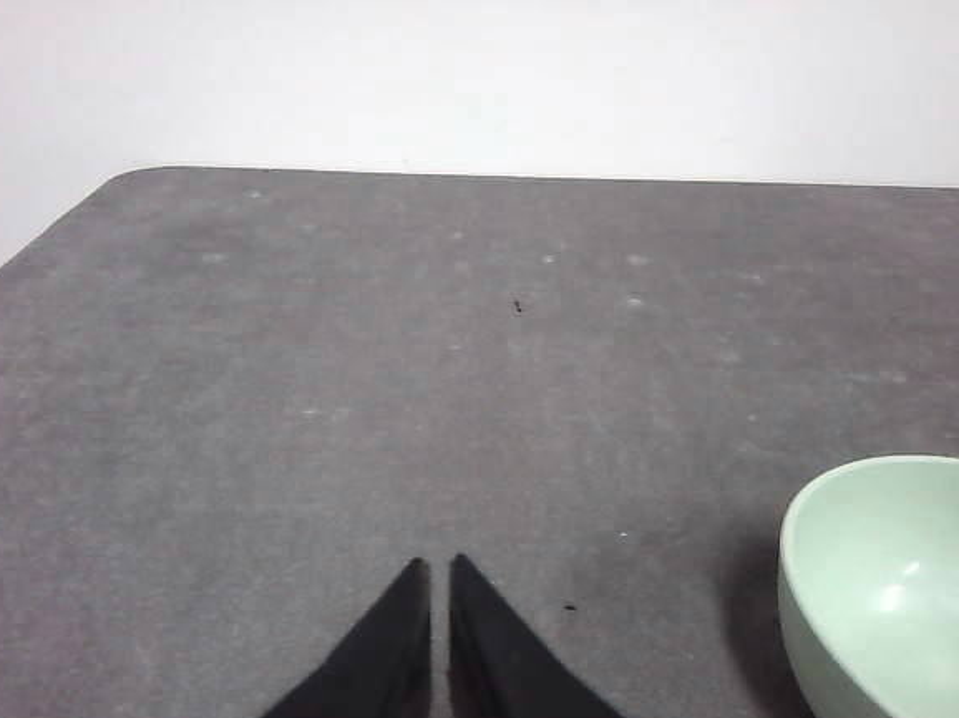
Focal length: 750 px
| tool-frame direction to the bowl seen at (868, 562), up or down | Down |
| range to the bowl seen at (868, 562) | 10 inches |
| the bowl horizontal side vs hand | Right |
